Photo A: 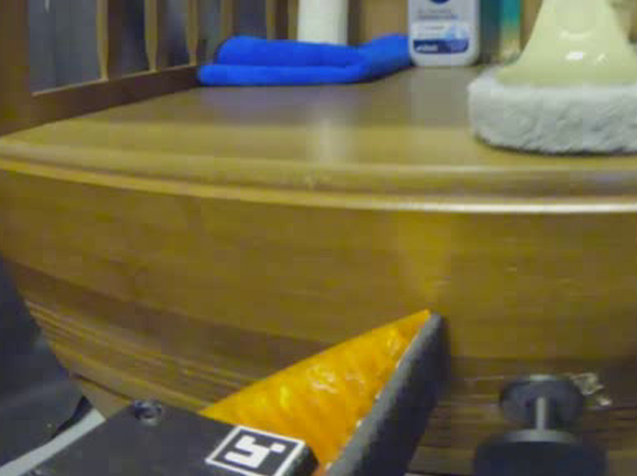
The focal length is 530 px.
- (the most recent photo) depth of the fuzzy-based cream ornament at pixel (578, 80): 13.3 cm
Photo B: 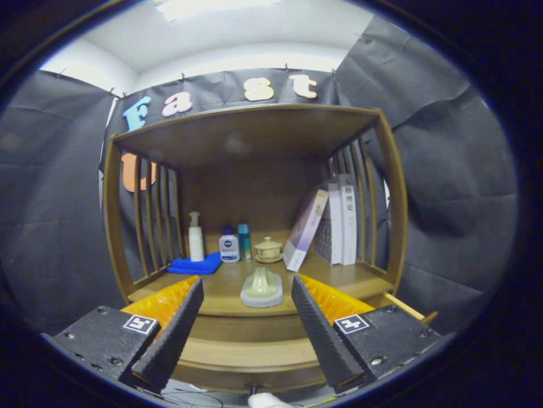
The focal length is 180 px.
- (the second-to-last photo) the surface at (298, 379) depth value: 12.7 cm
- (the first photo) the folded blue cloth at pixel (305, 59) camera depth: 36.3 cm
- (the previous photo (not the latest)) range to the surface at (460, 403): 17.0 cm
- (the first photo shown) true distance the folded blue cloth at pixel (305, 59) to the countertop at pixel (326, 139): 20.0 cm
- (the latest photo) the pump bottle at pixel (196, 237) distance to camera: 53.8 cm
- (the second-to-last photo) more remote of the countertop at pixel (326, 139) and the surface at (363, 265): the countertop at pixel (326, 139)
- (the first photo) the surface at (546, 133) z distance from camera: 14.1 cm
